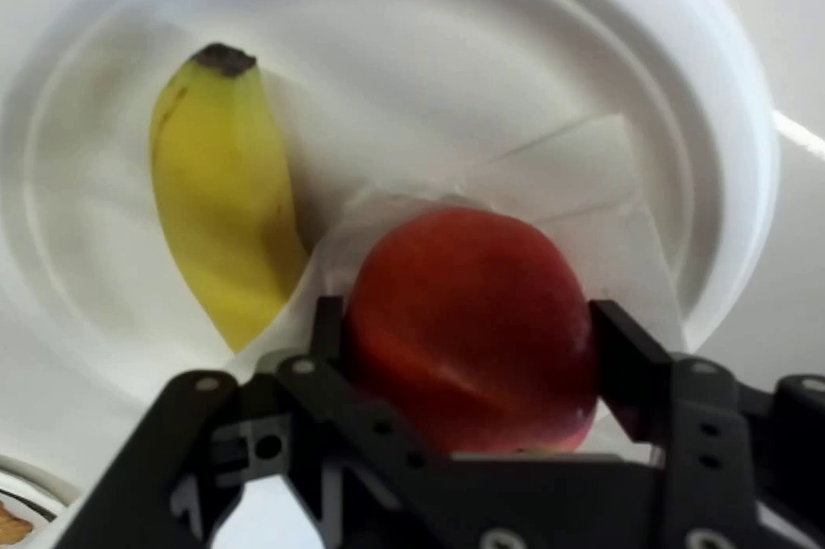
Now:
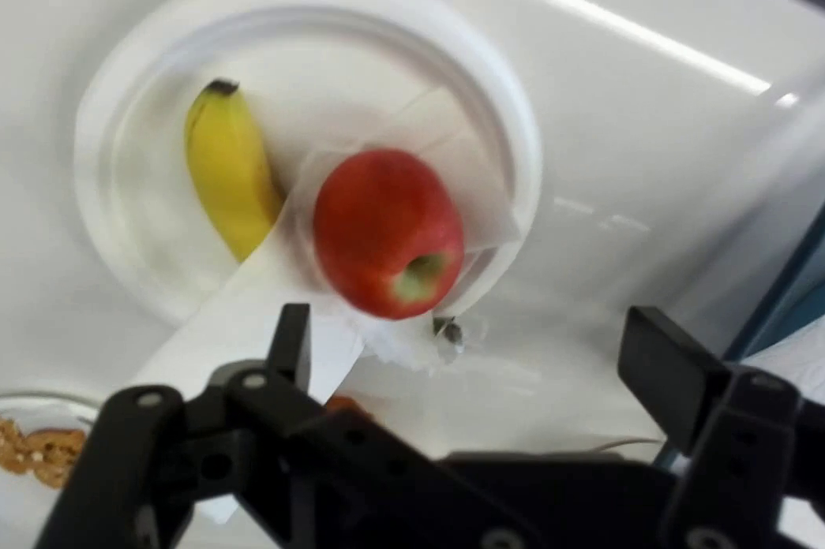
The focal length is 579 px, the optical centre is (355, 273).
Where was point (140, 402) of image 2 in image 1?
on the gripper
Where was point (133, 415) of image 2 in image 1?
on the gripper
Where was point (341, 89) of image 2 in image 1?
[436, 89]
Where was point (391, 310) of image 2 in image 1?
hidden
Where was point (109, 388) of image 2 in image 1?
[37, 451]
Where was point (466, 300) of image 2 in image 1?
hidden
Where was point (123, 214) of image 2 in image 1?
[43, 248]
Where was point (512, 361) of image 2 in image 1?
hidden
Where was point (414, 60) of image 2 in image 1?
[580, 53]
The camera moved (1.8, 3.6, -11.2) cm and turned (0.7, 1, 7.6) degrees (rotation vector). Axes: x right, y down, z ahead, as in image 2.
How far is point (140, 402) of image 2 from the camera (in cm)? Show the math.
Match in image 1: it moves with the camera, so can't triangulate
Estimated depth ≈ 10.5 cm
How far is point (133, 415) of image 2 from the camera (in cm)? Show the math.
Match in image 1: it moves with the camera, so can't triangulate
Estimated depth ≈ 10.3 cm
